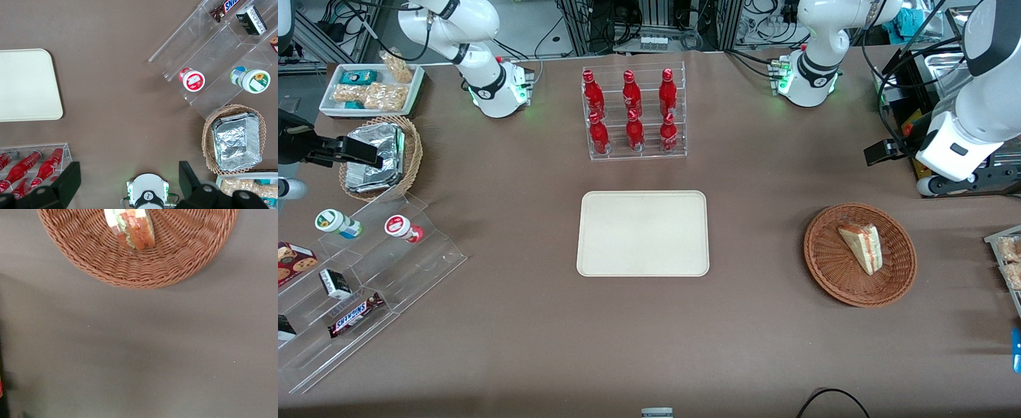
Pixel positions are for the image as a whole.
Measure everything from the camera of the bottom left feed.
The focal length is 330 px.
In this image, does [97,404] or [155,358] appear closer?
[155,358]

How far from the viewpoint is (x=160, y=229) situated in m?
0.53

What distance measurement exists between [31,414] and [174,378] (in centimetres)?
32.3

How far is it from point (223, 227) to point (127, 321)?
0.24 m

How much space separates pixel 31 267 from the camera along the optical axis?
0.61 meters

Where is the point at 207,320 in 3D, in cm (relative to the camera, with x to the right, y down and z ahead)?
(12.0, 1.2, 57.6)

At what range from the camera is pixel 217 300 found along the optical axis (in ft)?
1.83

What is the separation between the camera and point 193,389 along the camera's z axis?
2.086 feet

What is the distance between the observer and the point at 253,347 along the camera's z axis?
0.58m

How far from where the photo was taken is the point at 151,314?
23.39 inches

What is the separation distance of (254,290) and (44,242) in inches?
14.20

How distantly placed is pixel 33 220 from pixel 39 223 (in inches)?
0.41

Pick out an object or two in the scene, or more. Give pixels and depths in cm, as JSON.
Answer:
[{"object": "round reddish-brown basket", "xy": [193, 237], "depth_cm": 51.3}]

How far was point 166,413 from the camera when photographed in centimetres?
67.0

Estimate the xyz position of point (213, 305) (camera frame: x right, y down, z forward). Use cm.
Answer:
(12.8, -1.3, 56.4)

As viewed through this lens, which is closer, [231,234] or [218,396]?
[231,234]

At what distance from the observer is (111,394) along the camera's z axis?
2.225 ft

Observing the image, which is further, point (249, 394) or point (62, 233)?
point (249, 394)
